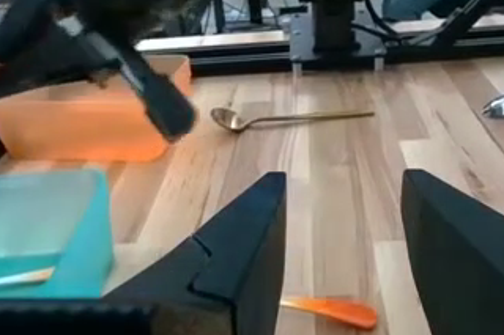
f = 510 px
### The orange spoon handle seen at (348, 312): does the gripper go up or down in its camera picture to point straight at it?
(A) down
(B) up
A

### What forward distance along the approach axis separates the fingertips from the orange spoon handle seen at (348, 312)?
(A) 15 cm
(B) 6 cm
(C) 10 cm
A

